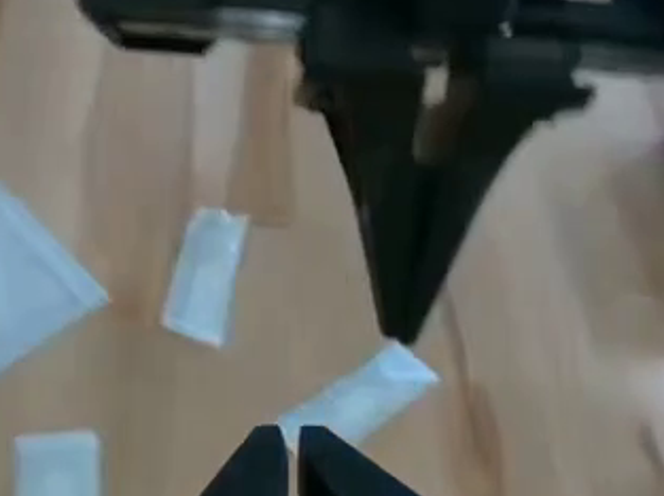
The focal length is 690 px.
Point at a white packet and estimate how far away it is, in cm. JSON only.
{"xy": [374, 393], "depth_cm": 24.3}
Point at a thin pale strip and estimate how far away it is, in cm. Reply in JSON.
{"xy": [58, 477], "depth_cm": 20.9}
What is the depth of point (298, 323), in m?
0.252
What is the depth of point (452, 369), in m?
0.254
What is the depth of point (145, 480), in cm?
21.4
